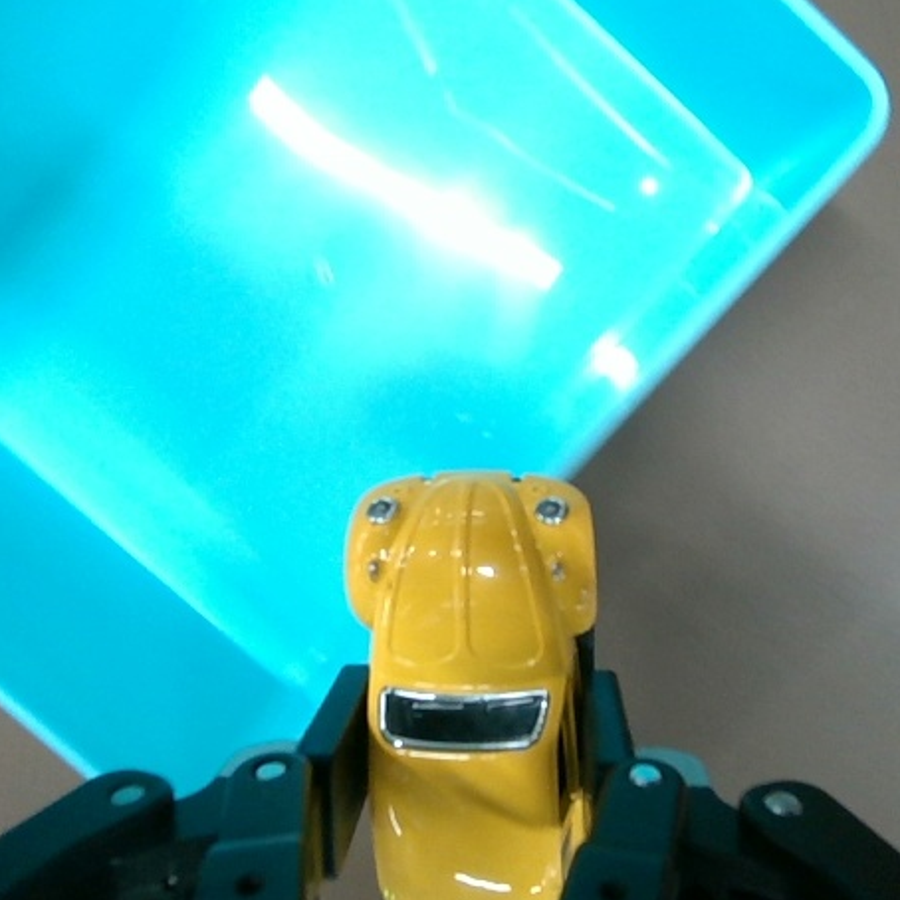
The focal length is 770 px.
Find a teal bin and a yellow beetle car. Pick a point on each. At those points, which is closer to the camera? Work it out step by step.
Teal bin: pixel (256, 242), depth: about 32.2 cm
Yellow beetle car: pixel (468, 563), depth: about 13.8 cm
Comparison: 13.8 < 32.2
Closer to the camera: yellow beetle car
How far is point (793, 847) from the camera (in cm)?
9.9
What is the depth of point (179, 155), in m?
0.32
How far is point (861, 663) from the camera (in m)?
0.34
